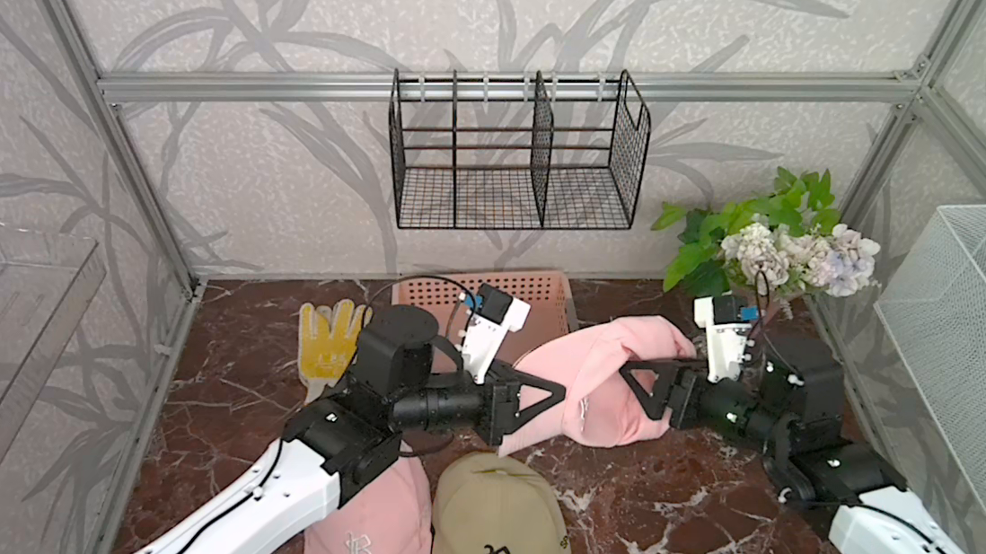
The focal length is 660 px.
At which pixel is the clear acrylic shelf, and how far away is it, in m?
(4, 314), 0.758 m
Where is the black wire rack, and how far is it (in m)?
(465, 153), 1.068 m
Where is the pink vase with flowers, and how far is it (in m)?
(775, 251), 0.852 m
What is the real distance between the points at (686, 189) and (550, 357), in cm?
60.5
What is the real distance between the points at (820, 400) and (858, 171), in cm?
69.4
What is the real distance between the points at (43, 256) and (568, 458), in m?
0.79
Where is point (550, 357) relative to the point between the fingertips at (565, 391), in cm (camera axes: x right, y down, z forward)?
-1.5, -3.5, -0.3
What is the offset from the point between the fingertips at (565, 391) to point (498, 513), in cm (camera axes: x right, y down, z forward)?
-6.3, 16.7, 14.7
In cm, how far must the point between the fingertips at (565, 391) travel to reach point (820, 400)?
23.5
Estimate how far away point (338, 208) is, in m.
1.15
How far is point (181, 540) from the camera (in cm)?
46.3
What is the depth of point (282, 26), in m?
0.92
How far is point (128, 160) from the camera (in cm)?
103.3
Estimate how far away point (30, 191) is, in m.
0.85
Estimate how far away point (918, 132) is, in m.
1.00
